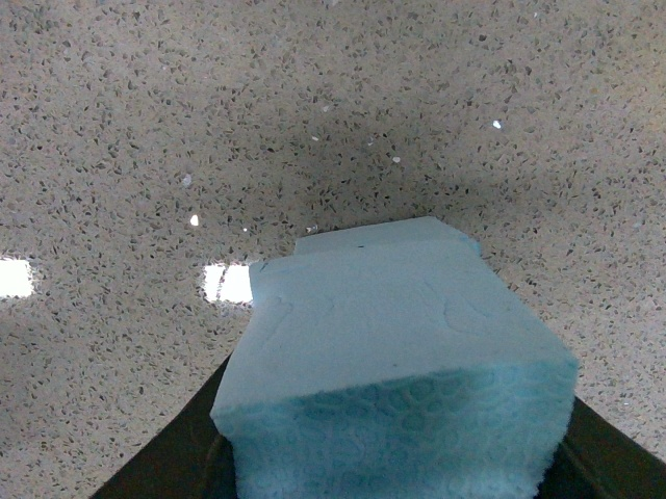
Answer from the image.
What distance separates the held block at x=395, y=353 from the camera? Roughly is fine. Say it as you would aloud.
Six centimetres.
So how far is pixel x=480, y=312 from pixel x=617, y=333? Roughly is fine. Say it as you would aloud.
Seventeen centimetres.
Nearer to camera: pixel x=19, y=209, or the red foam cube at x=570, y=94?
Red foam cube not found.
